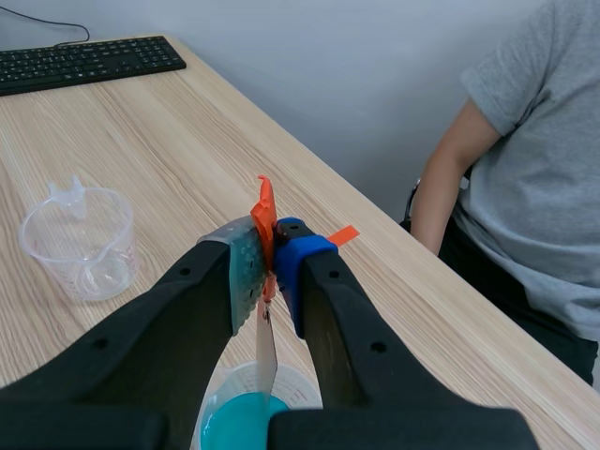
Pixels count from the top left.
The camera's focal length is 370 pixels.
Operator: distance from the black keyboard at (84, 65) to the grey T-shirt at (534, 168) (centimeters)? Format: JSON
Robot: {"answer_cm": 81.2}
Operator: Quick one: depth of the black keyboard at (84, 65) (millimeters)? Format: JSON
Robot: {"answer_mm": 647}
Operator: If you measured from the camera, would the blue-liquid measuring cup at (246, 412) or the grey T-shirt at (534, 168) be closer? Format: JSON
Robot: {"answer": "blue-liquid measuring cup"}
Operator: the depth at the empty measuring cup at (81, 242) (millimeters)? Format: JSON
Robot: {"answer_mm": 402}
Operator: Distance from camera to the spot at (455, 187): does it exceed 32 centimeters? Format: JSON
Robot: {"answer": true}
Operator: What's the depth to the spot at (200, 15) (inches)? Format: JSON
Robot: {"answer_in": 30.8}
